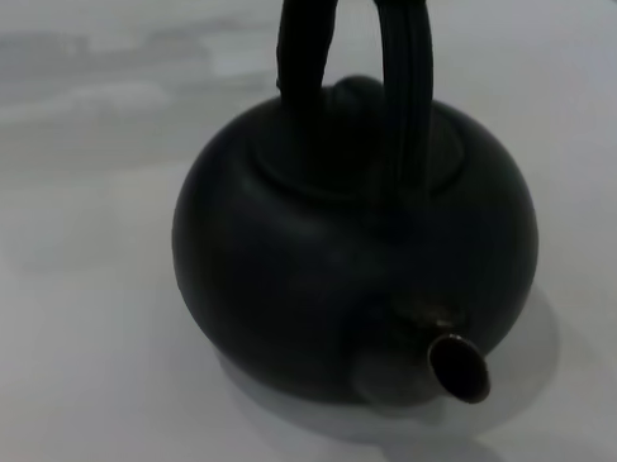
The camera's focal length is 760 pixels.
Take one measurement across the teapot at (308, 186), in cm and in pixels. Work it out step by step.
Physical size ≈ 12.3 cm
Edges: (183, 186), (526, 186)
Apparent size = 526 - 183 = 343 px
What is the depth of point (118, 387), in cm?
30.6
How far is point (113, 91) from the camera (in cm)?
48.2
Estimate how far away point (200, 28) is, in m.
0.543
